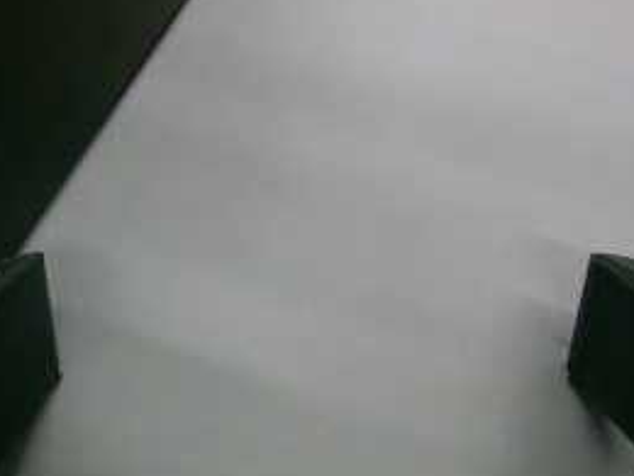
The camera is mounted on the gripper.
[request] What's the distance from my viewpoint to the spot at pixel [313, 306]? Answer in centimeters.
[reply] 11.8 centimeters
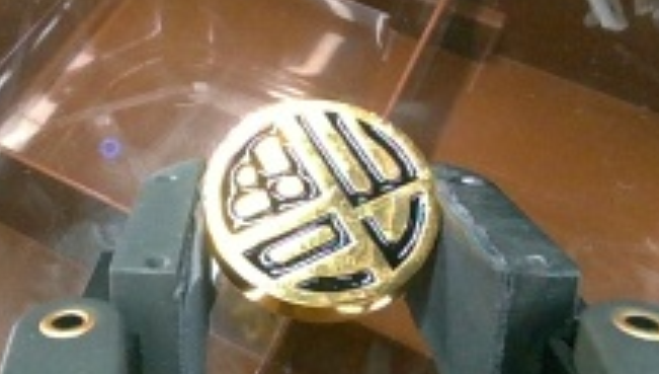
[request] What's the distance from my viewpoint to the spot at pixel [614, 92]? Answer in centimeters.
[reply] 22.2 centimeters
